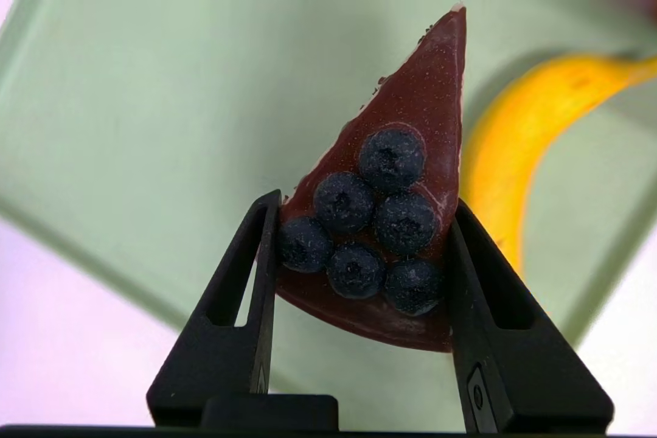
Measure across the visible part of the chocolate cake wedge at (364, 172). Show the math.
Physical span ≈ 4.4 cm
Opposite edges: (311, 170), (458, 178)
Span in pixels = √((458 − 311)² + (178 − 170)²) = 147 px
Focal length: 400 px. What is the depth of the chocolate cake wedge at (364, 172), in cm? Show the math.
Depth = focal length × physical span ÷ span in pixels = 400 × 4.4 ÷ 147 = 12.0 cm
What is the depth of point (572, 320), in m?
0.21
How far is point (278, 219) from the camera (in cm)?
12.7
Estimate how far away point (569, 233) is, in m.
0.21
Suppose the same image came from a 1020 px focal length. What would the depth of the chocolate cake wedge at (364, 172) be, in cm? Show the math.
Depth = focal length × physical span ÷ span in pixels = 1020 × 4.4 ÷ 147 = 30.5 cm
